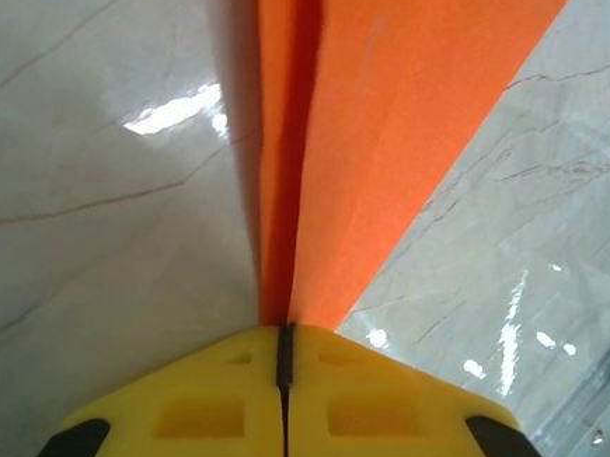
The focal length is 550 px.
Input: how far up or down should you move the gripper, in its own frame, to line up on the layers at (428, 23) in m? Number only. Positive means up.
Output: 0.053
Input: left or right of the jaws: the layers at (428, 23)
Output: right
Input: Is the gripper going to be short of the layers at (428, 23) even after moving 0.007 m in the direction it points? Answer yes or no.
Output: Yes.
